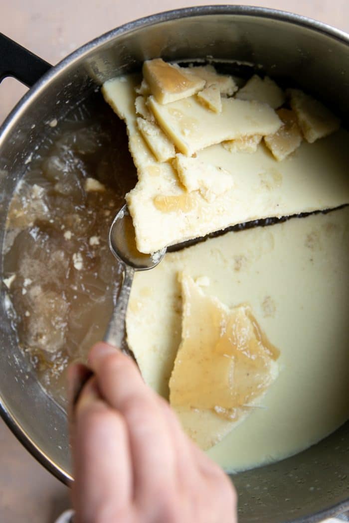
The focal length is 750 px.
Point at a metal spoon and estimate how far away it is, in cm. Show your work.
Location: (130, 265)
Endpoints: (118, 347), (126, 205)
Size in pixels = √((126 - 118)² + (347 - 205)²) = 142 px
Physical size ≈ 8.6 cm
Depth = focal length × physical size / size in pixels = 750 × 8.6 / 142 = 45.4 cm
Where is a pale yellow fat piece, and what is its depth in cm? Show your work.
Location: (218, 362)
Endpoints: (214, 297), (216, 442)
Size in pixels = √((216 - 214)² + (442 - 297)²) = 145 px
Physical size ≈ 8.7 cm
Depth = focal length × physical size / size in pixels = 750 × 8.7 / 145 = 45.0 cm
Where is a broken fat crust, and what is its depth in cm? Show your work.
Location: (215, 150)
Endpoints: (129, 142), (342, 163)
Size in pixels = √((342 - 129)² + (163 - 142)²) = 214 px
Physical size ≈ 12.9 cm
Depth = focal length × physical size / size in pixels = 750 × 12.9 / 214 = 45.2 cm
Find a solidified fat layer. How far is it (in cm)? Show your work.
Location: (211, 123)
Endpoints: (157, 122), (279, 120)
Size in pixels = √((279 - 157)² + (122 - 120)²) = 122 px
Physical size ≈ 7.3 cm
Depth = focal length × physical size / size in pixels = 750 × 7.3 / 122 = 44.9 cm
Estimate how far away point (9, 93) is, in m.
0.481
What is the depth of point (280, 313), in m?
0.466
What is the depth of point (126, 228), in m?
0.449
